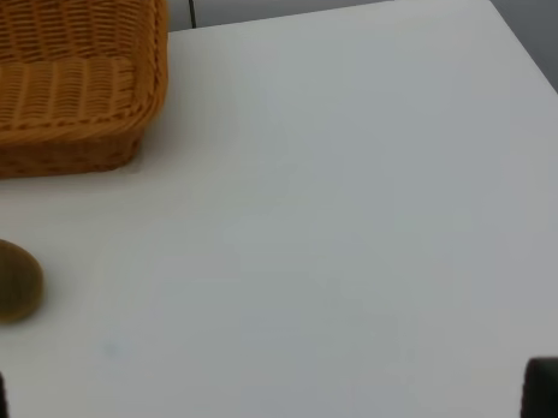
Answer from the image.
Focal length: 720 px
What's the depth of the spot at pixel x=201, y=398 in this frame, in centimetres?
41
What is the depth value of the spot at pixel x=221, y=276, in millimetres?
469
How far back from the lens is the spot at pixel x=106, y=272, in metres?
0.48
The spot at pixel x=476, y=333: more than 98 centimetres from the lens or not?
no
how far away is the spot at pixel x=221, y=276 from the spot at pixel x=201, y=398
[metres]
0.09
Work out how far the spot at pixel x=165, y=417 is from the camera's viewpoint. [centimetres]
40
